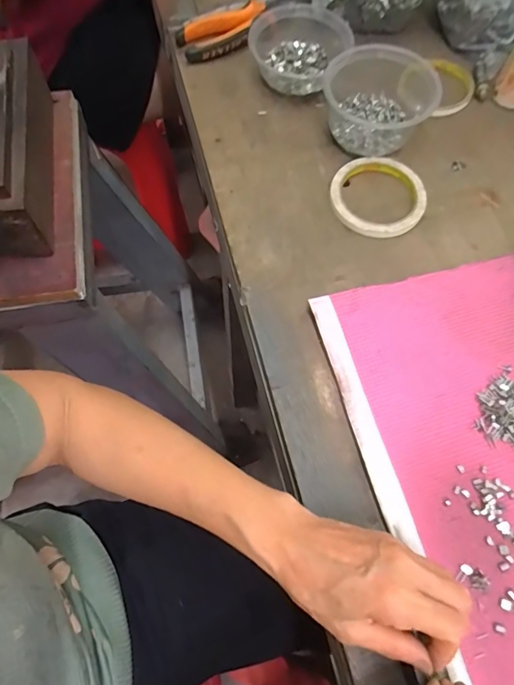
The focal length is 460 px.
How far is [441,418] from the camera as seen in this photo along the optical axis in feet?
1.29

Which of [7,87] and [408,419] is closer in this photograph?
[408,419]

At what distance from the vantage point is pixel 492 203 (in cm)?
50.4

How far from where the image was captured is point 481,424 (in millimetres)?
390

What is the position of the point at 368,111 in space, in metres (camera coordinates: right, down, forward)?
(0.123, -0.255, 0.529)

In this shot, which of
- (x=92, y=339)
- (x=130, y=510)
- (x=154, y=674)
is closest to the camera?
(x=154, y=674)

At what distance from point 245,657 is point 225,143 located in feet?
1.95

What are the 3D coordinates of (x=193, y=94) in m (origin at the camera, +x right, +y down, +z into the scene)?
(-0.076, -0.293, 0.559)

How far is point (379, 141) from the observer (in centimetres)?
51.4

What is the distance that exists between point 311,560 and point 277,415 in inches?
5.34

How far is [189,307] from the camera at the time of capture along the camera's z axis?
1046 mm

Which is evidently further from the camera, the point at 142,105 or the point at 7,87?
the point at 142,105

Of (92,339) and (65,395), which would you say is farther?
(92,339)

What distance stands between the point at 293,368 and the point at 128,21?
0.70 meters

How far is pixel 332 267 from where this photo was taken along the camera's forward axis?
462 mm

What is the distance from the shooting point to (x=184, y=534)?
0.53 metres

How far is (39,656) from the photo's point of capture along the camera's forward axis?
0.27 m

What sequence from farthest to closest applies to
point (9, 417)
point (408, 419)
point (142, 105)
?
point (142, 105), point (408, 419), point (9, 417)

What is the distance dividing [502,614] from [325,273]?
31.7cm

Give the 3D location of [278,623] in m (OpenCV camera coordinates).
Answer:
(0.025, 0.318, 0.503)

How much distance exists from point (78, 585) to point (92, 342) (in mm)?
315

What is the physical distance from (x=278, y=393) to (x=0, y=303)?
31.7cm

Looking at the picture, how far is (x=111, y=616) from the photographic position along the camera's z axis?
0.40m
